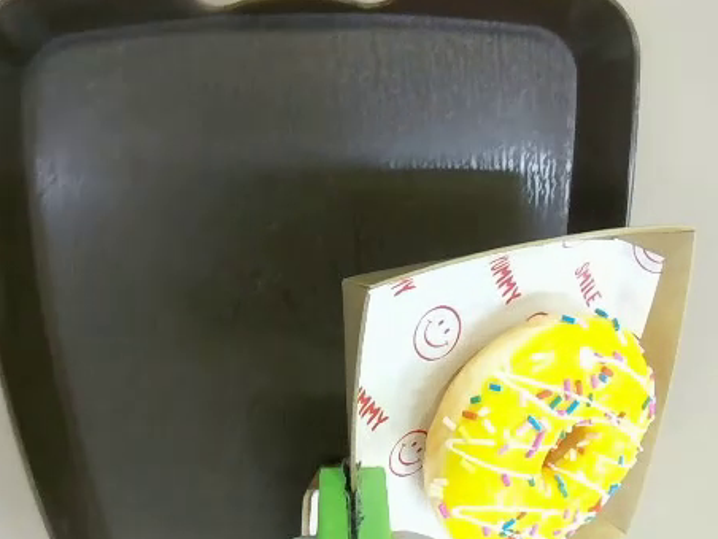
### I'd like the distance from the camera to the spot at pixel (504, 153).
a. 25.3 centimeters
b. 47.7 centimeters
a

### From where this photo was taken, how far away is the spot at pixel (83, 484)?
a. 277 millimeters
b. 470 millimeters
a

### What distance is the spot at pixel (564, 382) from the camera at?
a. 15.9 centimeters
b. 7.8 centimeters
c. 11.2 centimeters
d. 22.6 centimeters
a

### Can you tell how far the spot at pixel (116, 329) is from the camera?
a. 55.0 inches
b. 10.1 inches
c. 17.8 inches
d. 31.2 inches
b

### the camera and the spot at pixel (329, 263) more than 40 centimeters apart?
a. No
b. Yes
a

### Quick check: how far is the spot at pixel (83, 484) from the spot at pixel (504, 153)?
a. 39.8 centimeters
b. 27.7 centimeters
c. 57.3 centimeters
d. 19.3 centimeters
b

